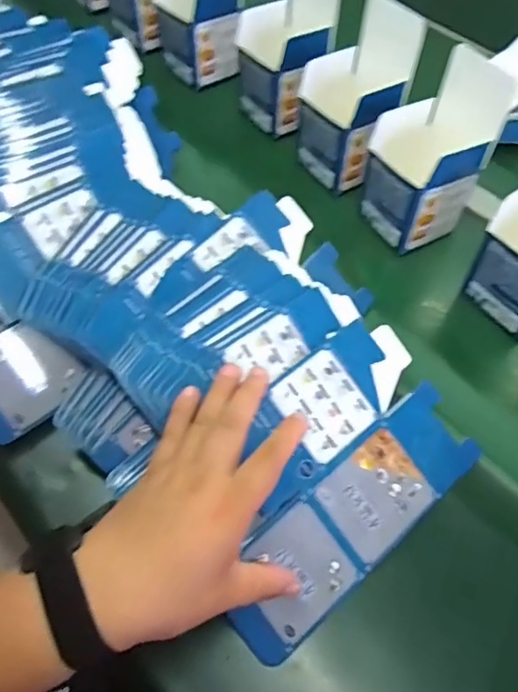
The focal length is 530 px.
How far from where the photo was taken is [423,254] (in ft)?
1.990

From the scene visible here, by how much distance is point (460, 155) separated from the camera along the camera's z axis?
50.2 cm

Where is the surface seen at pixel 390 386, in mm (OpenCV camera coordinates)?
(111, 34, 449)

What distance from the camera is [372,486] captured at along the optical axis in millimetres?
424

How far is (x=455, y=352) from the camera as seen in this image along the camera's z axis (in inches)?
22.87

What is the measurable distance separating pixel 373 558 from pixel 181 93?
658 mm

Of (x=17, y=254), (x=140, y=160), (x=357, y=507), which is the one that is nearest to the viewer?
(x=357, y=507)

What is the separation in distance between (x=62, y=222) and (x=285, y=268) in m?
0.203

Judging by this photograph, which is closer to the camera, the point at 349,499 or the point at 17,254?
the point at 349,499

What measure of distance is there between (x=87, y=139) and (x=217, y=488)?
356 mm

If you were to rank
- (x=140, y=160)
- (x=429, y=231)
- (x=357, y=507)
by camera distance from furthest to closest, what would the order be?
(x=429, y=231) → (x=140, y=160) → (x=357, y=507)

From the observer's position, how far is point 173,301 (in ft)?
1.480

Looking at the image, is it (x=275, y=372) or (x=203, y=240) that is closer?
(x=275, y=372)

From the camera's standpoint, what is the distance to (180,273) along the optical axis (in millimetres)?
463

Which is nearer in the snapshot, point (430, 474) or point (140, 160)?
point (430, 474)

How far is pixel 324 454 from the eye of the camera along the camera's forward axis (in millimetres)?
421

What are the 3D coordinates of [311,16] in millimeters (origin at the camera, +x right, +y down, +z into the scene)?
(65, -411, 647)

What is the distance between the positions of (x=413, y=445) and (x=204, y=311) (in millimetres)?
205

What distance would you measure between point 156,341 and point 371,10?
17.34 inches

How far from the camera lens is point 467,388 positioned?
0.586 meters

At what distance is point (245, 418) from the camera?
1.211 feet

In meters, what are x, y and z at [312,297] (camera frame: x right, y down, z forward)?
(0.046, -0.041, 0.451)

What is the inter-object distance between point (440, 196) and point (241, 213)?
0.207m
